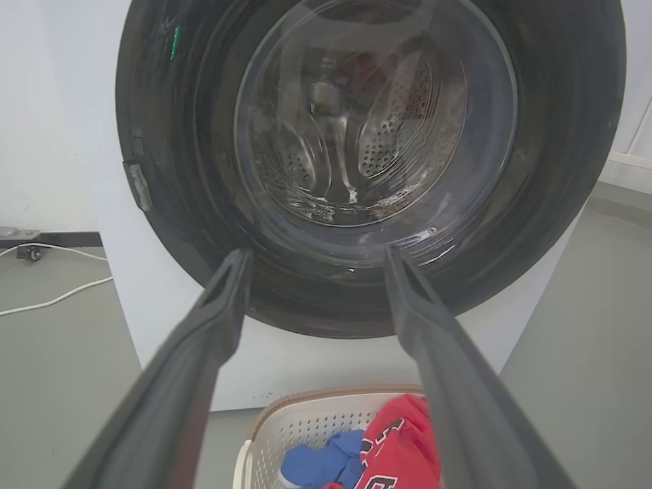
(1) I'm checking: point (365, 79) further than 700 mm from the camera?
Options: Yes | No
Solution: No
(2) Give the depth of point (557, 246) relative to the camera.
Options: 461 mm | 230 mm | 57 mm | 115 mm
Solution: 461 mm
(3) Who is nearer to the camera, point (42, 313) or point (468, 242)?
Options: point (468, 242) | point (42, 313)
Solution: point (468, 242)
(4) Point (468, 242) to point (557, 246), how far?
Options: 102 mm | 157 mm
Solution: 157 mm
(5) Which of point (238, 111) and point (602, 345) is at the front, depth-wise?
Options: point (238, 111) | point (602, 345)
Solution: point (238, 111)
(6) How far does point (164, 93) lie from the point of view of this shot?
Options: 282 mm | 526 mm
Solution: 282 mm
